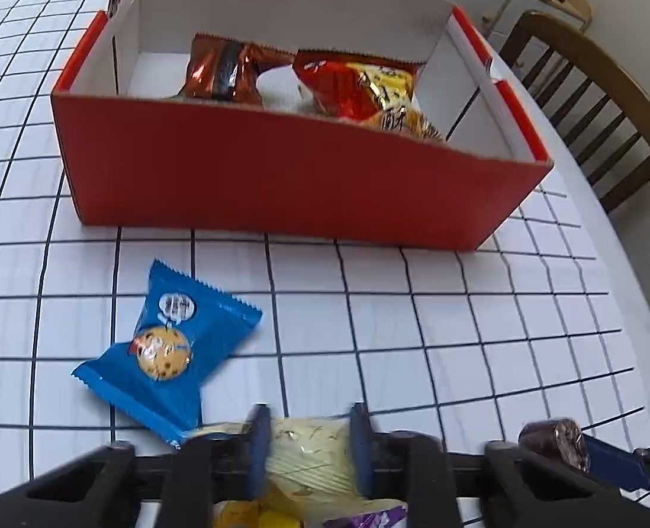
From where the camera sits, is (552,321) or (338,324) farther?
(552,321)

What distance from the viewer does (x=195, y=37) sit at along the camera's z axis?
32.9 centimetres

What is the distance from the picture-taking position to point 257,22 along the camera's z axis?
1.157 feet

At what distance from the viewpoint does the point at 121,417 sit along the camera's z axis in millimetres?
205

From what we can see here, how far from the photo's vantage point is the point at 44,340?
21.1 cm

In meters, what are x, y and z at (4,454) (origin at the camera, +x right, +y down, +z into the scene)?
(-0.169, 0.096, 0.172)

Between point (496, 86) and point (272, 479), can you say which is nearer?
point (272, 479)

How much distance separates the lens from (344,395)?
0.812ft

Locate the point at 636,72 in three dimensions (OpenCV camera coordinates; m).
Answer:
(0.794, -0.514, 0.851)

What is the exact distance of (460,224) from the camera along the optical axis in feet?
0.954

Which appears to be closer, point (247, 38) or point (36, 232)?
point (36, 232)

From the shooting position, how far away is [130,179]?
22.3 cm

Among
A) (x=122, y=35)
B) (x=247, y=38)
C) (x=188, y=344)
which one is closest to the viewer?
(x=188, y=344)

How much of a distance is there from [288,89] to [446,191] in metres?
0.194

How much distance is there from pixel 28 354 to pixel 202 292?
0.108 meters

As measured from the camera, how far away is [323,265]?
0.289 meters

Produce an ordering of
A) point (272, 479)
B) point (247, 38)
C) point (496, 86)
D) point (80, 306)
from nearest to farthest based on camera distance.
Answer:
point (272, 479)
point (80, 306)
point (496, 86)
point (247, 38)

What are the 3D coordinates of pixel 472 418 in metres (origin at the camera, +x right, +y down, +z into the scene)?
(0.096, 0.098, 0.263)

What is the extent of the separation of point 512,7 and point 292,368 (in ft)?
3.418

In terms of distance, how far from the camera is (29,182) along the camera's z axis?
10.17 inches

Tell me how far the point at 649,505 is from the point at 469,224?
0.297 meters

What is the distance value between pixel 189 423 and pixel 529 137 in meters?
0.265

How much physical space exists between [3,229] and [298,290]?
0.201 m
